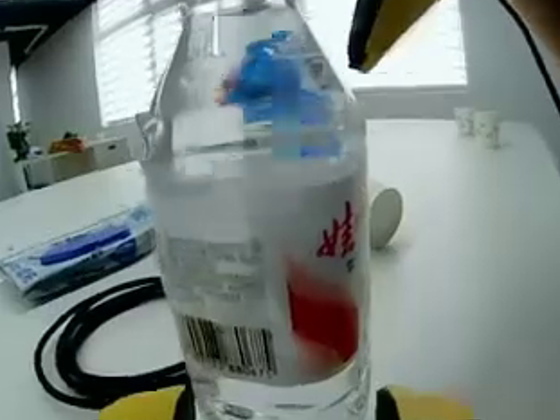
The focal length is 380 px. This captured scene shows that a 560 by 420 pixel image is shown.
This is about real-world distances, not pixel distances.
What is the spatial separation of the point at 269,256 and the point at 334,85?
0.041 m

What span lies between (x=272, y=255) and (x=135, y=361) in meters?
0.162

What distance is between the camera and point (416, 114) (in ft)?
7.365

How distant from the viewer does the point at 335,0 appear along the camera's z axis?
2314 millimetres

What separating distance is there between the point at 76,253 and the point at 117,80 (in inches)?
168.08

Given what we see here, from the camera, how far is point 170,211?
8.2 centimetres

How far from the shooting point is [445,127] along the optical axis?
1240 millimetres

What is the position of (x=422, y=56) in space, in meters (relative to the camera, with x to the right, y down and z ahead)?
(0.874, -0.955, 2.116)

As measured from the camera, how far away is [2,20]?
3.791 meters

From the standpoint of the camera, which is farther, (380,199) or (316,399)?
(380,199)

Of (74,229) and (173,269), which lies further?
(74,229)

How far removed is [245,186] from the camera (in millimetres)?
76

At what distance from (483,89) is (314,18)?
1252mm

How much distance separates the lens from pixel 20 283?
0.858 ft

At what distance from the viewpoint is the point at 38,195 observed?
817mm

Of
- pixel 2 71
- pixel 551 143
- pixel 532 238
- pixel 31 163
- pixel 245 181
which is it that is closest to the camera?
pixel 245 181

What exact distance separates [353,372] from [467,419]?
0.035 meters

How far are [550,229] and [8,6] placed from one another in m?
5.714

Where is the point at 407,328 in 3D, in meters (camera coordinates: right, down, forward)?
(0.073, 0.068, 0.202)

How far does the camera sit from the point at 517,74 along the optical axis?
1795 millimetres

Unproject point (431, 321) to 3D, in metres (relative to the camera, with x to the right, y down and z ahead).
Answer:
(0.088, 0.066, 0.205)

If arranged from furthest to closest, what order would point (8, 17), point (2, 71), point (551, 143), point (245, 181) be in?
1. point (2, 71)
2. point (8, 17)
3. point (551, 143)
4. point (245, 181)
